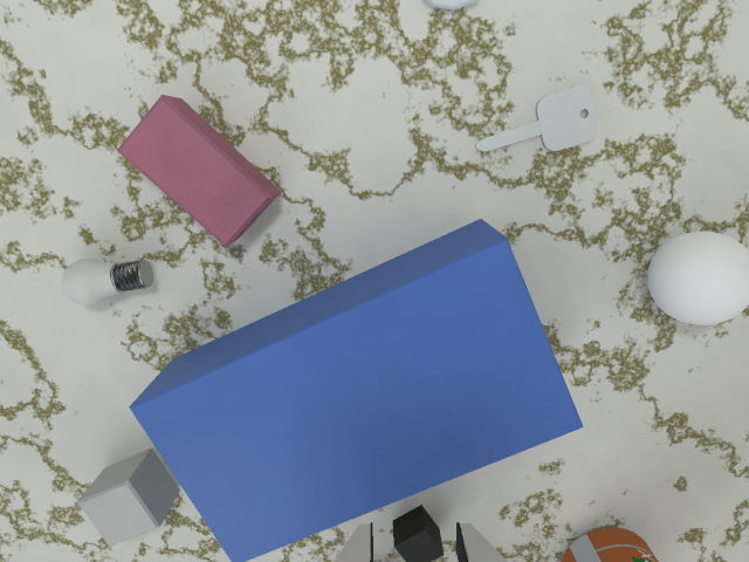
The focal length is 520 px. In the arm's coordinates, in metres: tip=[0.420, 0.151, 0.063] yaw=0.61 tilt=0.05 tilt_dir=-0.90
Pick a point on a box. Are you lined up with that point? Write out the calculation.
Box: at (361, 395)
Where the gripper would land: (399, 393)
Offset right in the picture ≈ -0.016 m
Offset up in the picture ≈ -0.001 m
Picture right, in the arm's axes = (cos(yaw), sin(yaw)) = (cos(0.61), sin(0.61)) = (0.820, 0.573)
Picture up, in the arm's axes = (-sin(yaw), cos(yaw)) = (-0.573, 0.820)
Move = offset right · picture right + offset up · picture up = -0.016 · (0.820, 0.573) + (-0.001) · (-0.573, 0.820) = (-0.013, -0.010) m
New position = tip + move = (0.420, 0.151) + (-0.013, -0.010) = (0.407, 0.141) m
Distance to move = √((-0.013)² + (-0.010)²) = 0.016 m
Lined up (within 0.02 m)? 0.016 < 0.02, so yes
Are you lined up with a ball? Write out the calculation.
Ball: at (700, 278)
Where the gripper would land: (399, 393)
Offset right in the picture ≈ 0.126 m
Offset up in the picture ≈ 0.046 m
Picture right, in the arm's axes = (cos(yaw), sin(yaw)) = (cos(0.61), sin(0.61)) = (0.820, 0.573)
Picture up, in the arm's axes = (-sin(yaw), cos(yaw)) = (-0.573, 0.820)
Move = offset right · picture right + offset up · picture up = 0.126 · (0.820, 0.573) + 0.046 · (-0.573, 0.820) = (0.077, 0.110) m
New position = tip + move = (0.420, 0.151) + (0.077, 0.110) = (0.497, 0.261) m
Distance to move = √(0.077² + 0.110²) = 0.134 m
Lined up (within 0.02 m)? 0.134 ≥ 0.02, so no
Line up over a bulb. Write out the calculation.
Bulb: at (103, 280)
Where the gripper would land: (399, 393)
Offset right in the picture ≈ -0.136 m
Offset up in the picture ≈ 0.040 m
Picture right, in the arm's axes = (cos(yaw), sin(yaw)) = (cos(0.61), sin(0.61)) = (0.820, 0.573)
Picture up, in the arm's axes = (-sin(yaw), cos(yaw)) = (-0.573, 0.820)
Move = offset right · picture right + offset up · picture up = -0.136 · (0.820, 0.573) + 0.040 · (-0.573, 0.820) = (-0.134, -0.045) m
New position = tip + move = (0.420, 0.151) + (-0.134, -0.045) = (0.286, 0.106) m
Distance to move = √((-0.134)² + (-0.045)²) = 0.141 m
Lined up before the move (within 0.02 m)? 0.141 ≥ 0.02, so no
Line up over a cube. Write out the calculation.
Cube: at (129, 498)
Where the gripper would land: (399, 393)
Offset right in the picture ≈ -0.133 m
Offset up in the picture ≈ -0.068 m
Picture right, in the arm's axes = (cos(yaw), sin(yaw)) = (cos(0.61), sin(0.61)) = (0.820, 0.573)
Picture up, in the arm's axes = (-sin(yaw), cos(yaw)) = (-0.573, 0.820)
Move = offset right · picture right + offset up · picture up = -0.133 · (0.820, 0.573) + (-0.068) · (-0.573, 0.820) = (-0.070, -0.132) m
New position = tip + move = (0.420, 0.151) + (-0.070, -0.132) = (0.350, 0.019) m
Distance to move = √((-0.070)² + (-0.132)²) = 0.149 m
Lined up before the move (within 0.02 m)? 0.149 ≥ 0.02, so no
